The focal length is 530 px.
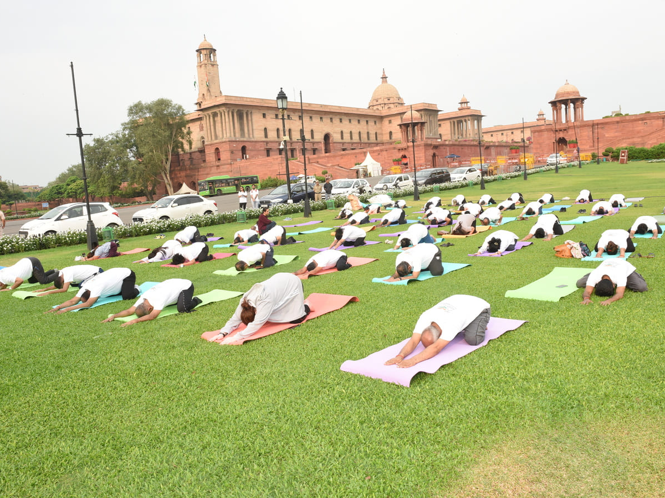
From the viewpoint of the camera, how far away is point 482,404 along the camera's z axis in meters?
4.35

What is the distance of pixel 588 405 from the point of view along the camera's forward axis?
4.23m

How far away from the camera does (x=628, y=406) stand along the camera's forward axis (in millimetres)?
4160

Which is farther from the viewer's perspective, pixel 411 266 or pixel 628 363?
pixel 411 266

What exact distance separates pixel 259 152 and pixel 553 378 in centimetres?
6997

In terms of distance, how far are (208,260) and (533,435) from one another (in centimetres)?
1000

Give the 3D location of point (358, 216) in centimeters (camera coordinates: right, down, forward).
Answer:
(86, -107, 1745)

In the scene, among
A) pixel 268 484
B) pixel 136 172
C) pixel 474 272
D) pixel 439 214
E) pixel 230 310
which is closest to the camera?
pixel 268 484

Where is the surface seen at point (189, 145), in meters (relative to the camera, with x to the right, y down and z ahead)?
(-17.87, -12.89, 65.43)

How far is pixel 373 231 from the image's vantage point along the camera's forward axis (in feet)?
54.0

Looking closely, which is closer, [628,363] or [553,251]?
[628,363]

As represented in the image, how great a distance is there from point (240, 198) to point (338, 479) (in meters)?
24.0

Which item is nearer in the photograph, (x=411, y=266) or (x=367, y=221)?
(x=411, y=266)

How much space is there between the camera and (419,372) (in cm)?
500

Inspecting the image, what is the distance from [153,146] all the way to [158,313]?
54.7 m

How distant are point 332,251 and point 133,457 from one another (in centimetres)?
703

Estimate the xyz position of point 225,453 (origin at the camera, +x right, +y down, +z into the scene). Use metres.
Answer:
(-0.78, 1.50, 3.86)

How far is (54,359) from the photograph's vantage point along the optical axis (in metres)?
6.03

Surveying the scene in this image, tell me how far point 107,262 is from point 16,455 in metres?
10.1

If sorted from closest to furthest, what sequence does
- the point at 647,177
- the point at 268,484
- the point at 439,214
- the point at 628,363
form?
the point at 268,484 → the point at 628,363 → the point at 439,214 → the point at 647,177

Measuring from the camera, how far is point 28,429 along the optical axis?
4414mm

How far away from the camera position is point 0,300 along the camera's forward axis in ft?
30.7

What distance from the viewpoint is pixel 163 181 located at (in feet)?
209
